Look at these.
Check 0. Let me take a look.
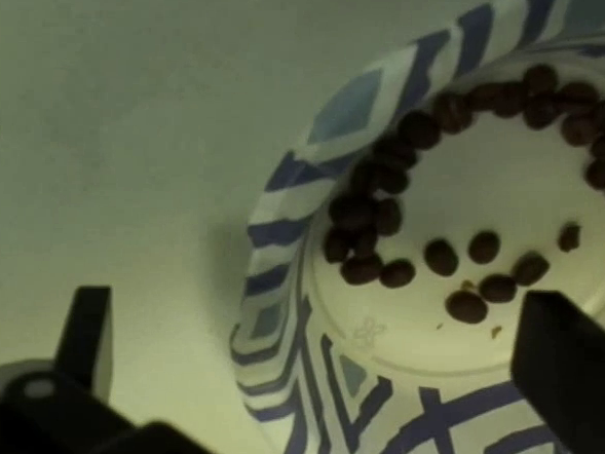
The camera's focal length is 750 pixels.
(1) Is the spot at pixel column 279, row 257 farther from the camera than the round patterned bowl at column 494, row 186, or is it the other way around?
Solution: I'd go with the round patterned bowl at column 494, row 186.
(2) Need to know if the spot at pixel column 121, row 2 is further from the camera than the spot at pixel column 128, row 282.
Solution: no
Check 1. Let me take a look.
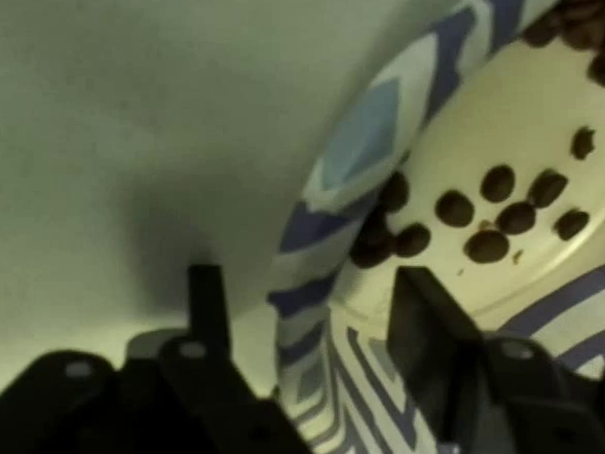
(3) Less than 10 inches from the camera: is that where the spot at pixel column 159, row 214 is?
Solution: yes
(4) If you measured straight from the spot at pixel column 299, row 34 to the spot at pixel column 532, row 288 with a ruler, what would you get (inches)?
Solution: Looks like 4.7 inches.
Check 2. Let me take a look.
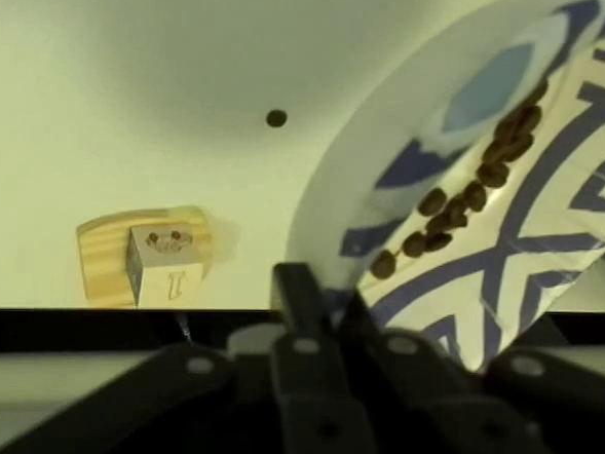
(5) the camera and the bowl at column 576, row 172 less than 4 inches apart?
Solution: no
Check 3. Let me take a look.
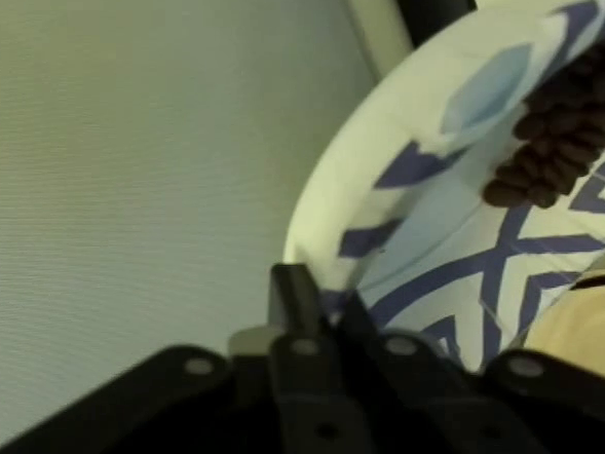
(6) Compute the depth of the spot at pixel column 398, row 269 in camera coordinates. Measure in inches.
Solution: Maybe 8.1 inches.
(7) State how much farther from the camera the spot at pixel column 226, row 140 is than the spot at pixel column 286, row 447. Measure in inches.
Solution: The spot at pixel column 226, row 140 sits 13.5 inches further back.
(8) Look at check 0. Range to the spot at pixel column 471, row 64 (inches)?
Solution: 6.3 inches.
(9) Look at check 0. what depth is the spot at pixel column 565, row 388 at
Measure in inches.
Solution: Roughly 6.0 inches from the viewpoint.
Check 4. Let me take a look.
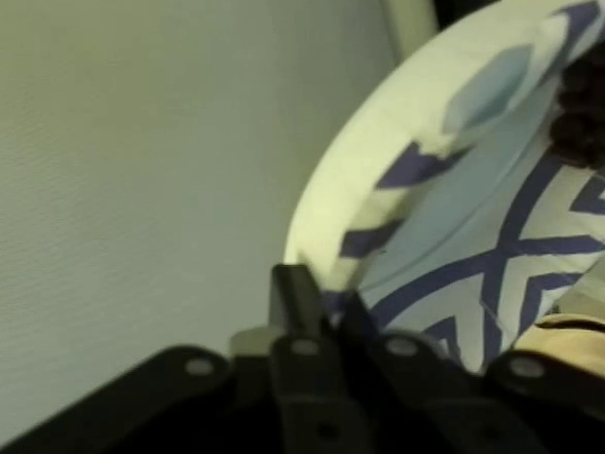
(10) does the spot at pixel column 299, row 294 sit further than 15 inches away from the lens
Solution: no
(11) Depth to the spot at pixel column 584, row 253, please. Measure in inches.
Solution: Close to 8.9 inches.
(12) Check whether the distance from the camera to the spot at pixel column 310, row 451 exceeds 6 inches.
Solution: no
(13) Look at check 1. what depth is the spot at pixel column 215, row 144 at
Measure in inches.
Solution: 5.9 inches, roughly.
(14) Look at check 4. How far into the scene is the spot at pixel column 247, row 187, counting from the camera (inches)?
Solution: Around 18.5 inches.
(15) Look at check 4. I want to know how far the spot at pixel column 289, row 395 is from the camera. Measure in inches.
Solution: 4.2 inches from the camera.
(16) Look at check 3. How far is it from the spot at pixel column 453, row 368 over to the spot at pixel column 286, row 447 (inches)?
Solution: About 1.7 inches apart.
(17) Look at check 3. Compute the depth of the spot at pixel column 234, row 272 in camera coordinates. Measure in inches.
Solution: It's about 17.9 inches away.
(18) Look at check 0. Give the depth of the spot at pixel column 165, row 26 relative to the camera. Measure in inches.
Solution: The camera is 6.9 inches from the spot at pixel column 165, row 26.
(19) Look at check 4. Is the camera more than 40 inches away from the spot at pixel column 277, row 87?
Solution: no
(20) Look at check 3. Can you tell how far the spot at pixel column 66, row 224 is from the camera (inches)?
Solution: Depth: 14.6 inches.
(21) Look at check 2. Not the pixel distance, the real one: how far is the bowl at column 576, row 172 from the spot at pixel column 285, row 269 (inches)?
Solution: About 3.9 inches.
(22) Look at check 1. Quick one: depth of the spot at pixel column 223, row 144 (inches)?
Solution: About 6.0 inches.
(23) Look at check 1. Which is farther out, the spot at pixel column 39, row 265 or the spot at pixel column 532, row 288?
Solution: It would be the spot at pixel column 532, row 288.
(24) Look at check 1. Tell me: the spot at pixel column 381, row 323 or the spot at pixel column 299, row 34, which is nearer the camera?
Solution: The spot at pixel column 299, row 34.
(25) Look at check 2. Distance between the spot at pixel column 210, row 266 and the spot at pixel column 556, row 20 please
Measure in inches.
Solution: roughly 11.6 inches
